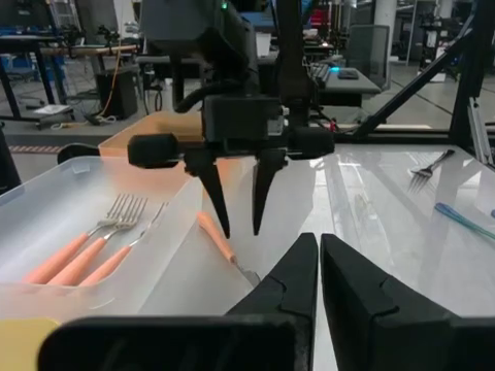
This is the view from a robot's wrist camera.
so is the orange-handled fork near (45, 271) left of the tool tip or what
Yes
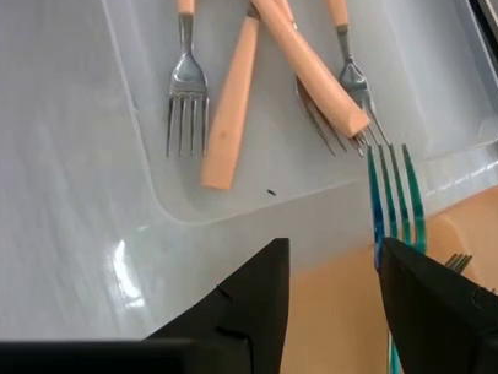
so is the white tray near (423, 60) left of the tool tip or what
No
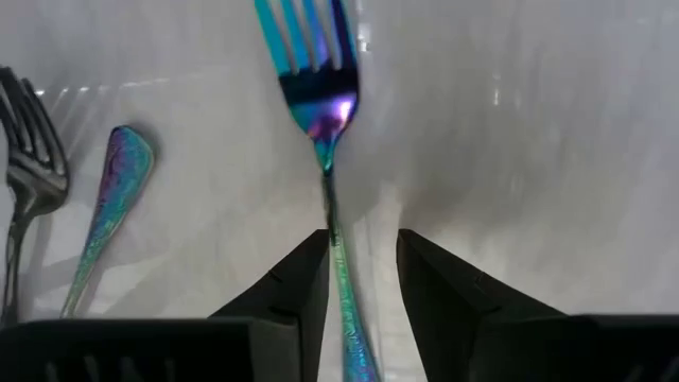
so is the silver fork near (36, 163) left of the tool tip or what
Yes
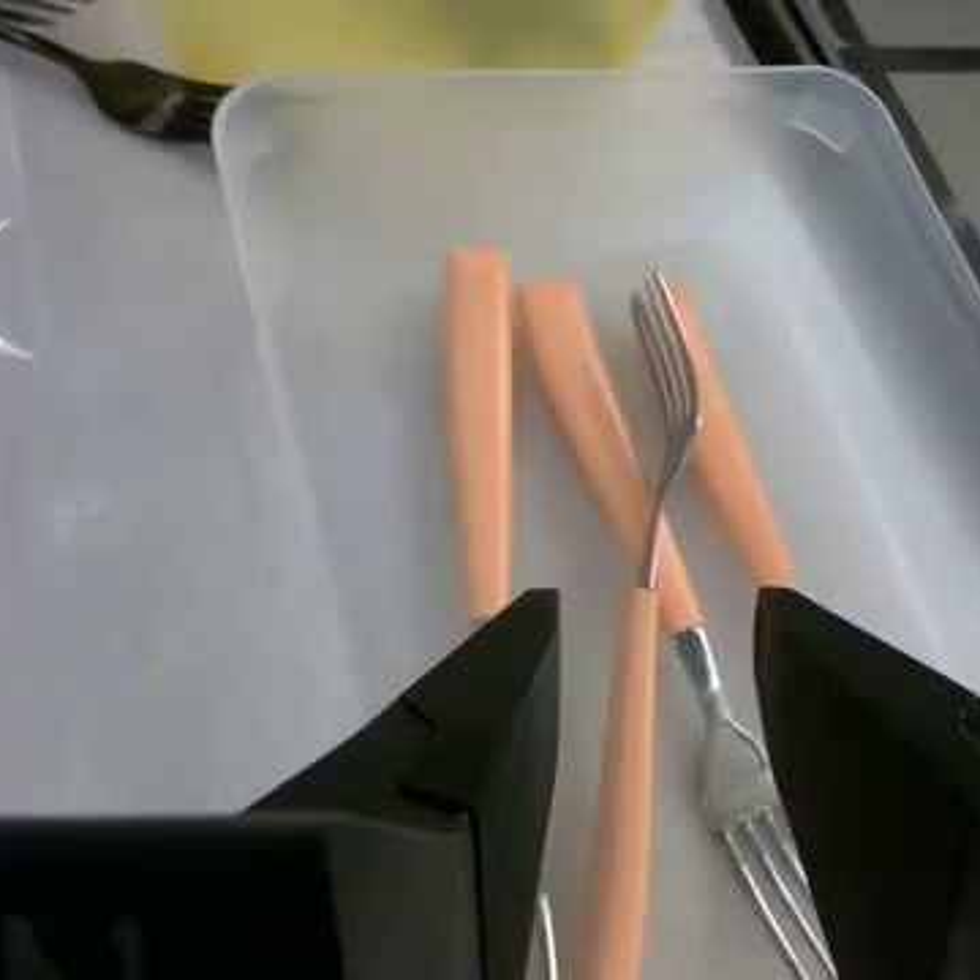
so is the orange handle near (553, 308) left of the tool tip or what
Yes
